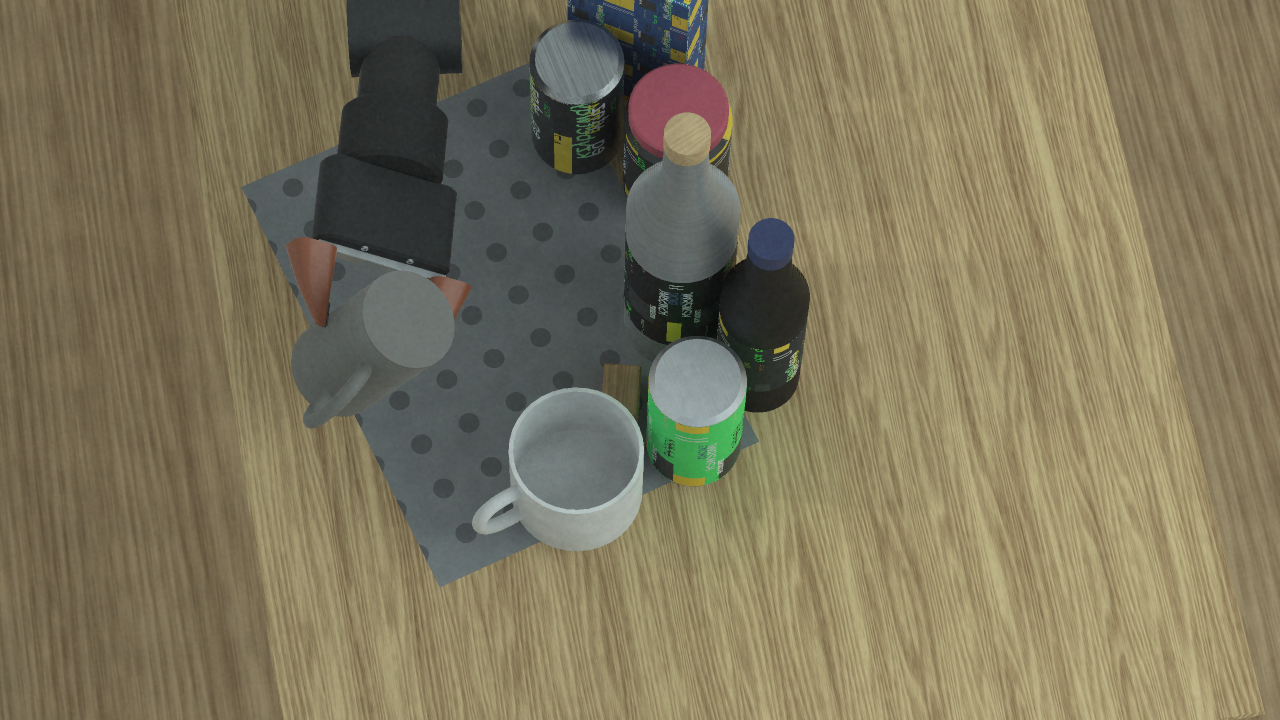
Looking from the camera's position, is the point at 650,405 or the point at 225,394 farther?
the point at 225,394

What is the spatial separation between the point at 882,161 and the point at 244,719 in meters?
1.009

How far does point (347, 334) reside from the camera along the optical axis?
2495mm

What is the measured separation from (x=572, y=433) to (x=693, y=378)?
14.4 centimetres

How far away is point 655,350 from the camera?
2648 mm

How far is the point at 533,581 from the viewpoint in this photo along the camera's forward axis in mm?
2607

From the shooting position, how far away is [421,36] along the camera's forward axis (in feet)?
8.524

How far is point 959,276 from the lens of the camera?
8.854 feet

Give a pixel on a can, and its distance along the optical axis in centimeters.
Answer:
(695, 410), 252.5 centimeters

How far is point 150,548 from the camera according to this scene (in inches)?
138.11

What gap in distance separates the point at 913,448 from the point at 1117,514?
149 mm

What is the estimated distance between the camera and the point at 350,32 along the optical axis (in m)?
2.595

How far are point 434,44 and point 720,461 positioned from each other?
34.8cm

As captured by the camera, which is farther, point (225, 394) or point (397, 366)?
point (225, 394)

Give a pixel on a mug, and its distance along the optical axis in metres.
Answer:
(371, 346), 2.477 metres

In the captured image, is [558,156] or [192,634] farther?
[192,634]

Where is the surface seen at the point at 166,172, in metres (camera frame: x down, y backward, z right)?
(-0.181, -3.654, -0.457)

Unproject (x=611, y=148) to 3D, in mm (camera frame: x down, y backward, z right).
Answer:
(-151, -2706, -20)

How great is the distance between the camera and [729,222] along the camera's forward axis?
8.190 ft
